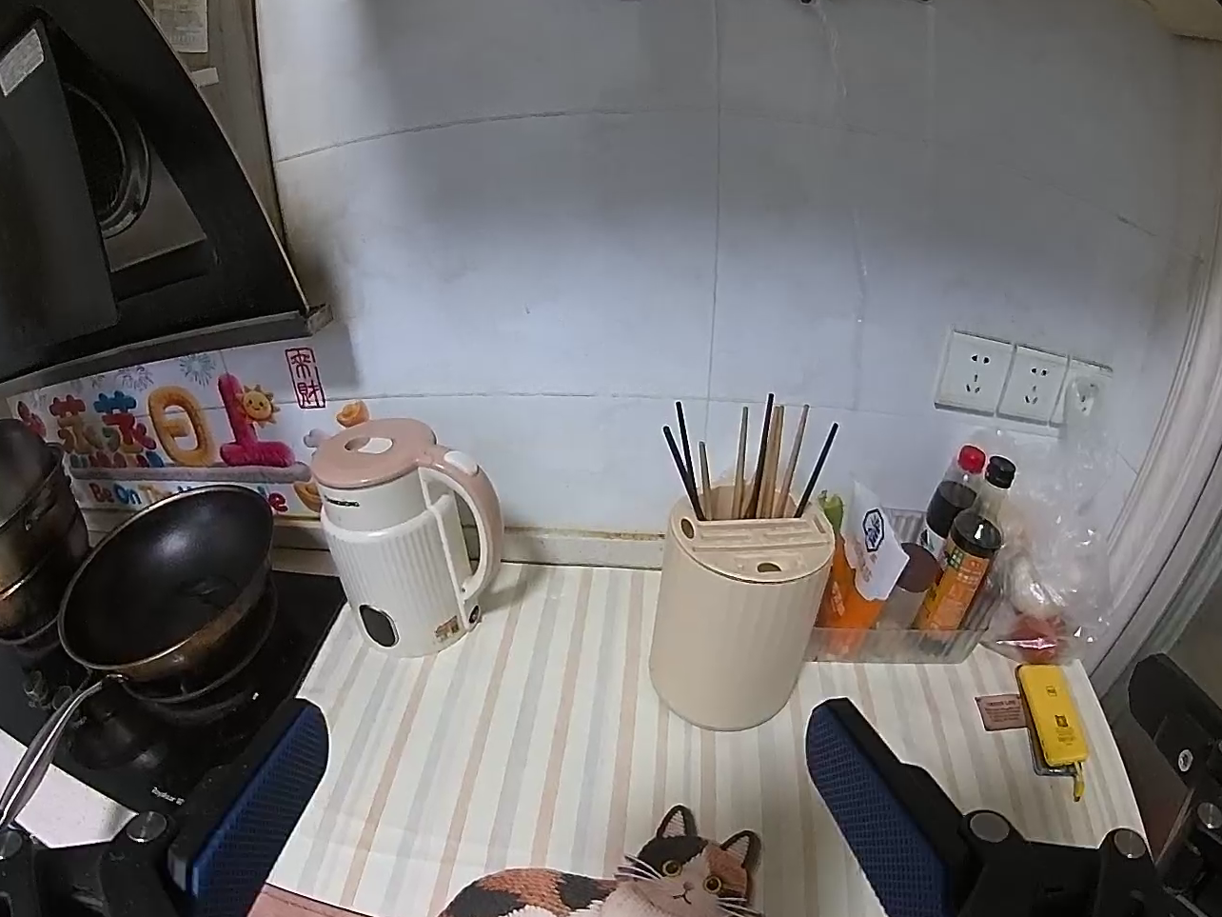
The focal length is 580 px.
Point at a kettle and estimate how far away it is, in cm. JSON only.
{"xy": [410, 552], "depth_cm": 52.9}
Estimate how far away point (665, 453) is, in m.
0.61
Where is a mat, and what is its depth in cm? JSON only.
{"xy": [522, 705], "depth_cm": 54.8}
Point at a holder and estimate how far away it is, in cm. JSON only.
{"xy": [735, 619], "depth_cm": 41.9}
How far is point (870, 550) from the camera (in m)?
0.49
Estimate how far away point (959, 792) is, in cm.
41.1
